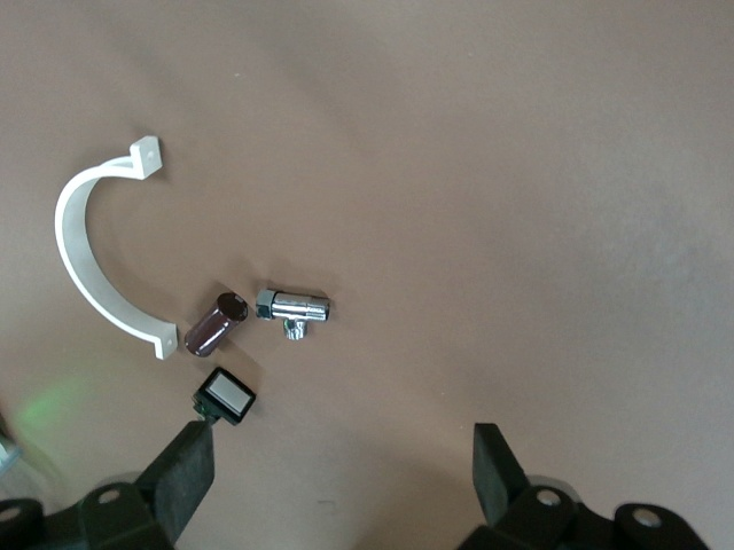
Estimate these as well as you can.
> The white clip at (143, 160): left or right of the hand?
Left
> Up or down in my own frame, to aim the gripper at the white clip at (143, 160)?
Up
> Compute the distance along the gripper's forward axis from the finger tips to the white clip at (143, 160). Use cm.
About 16.8 centimeters
